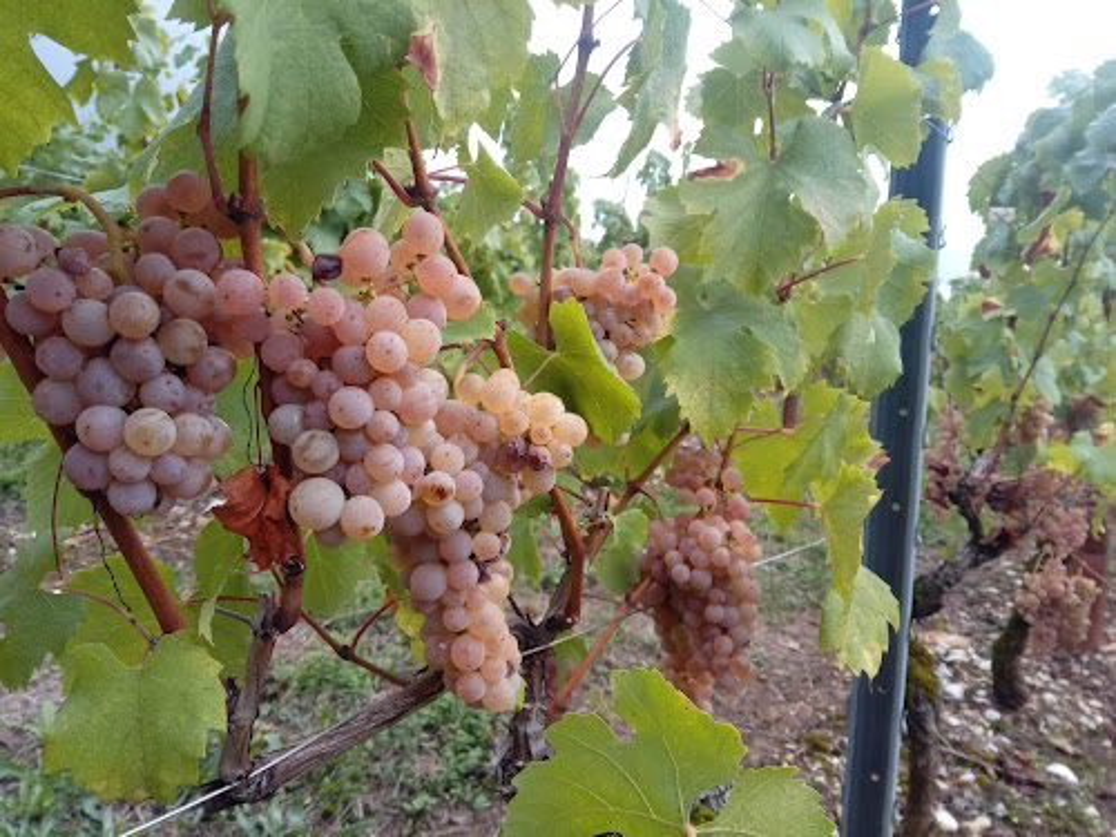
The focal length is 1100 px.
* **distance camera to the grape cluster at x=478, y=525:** 46 cm.
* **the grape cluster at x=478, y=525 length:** 13 cm.
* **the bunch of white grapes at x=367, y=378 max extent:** 12 cm.
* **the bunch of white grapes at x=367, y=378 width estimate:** 8 cm.
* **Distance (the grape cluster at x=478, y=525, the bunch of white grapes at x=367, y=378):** 9 cm.
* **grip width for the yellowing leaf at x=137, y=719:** 8 cm.
